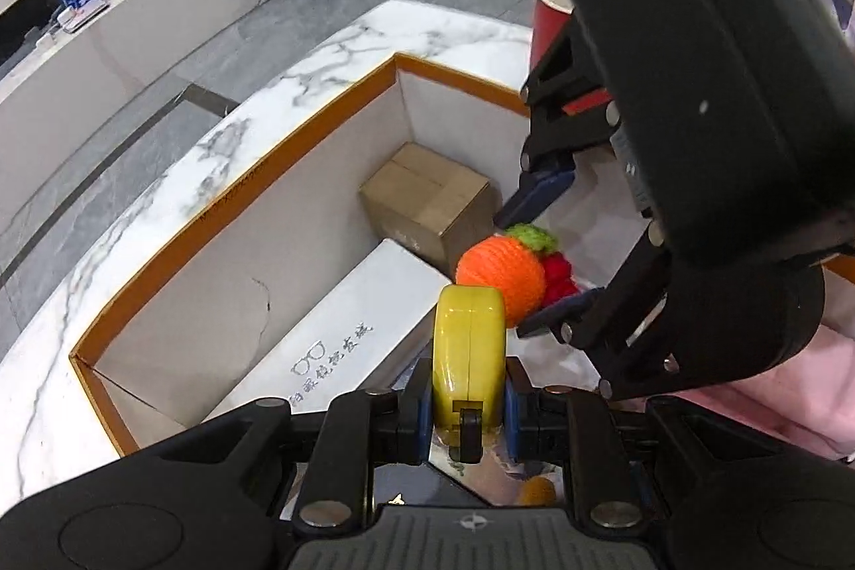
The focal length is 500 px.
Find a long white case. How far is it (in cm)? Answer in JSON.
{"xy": [352, 332], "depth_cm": 24.1}
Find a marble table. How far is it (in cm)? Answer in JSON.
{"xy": [140, 219], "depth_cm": 31.6}
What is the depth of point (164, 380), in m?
0.189
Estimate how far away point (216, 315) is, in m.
0.204
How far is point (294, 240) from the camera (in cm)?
22.7
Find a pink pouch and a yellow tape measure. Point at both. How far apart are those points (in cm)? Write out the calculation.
Pink pouch: at (835, 392), depth ~ 13.0 cm
Yellow tape measure: at (470, 339), depth ~ 12.5 cm
Gap in the image plane ~ 12.7 cm
Depth gap = 13.0 - 12.5 = 0.5 cm
Straight-line distance = sqrt(gap in the image plane**2 + depth gap**2) = sqrt(12.7**2 + 0.5**2) = 12.7 cm
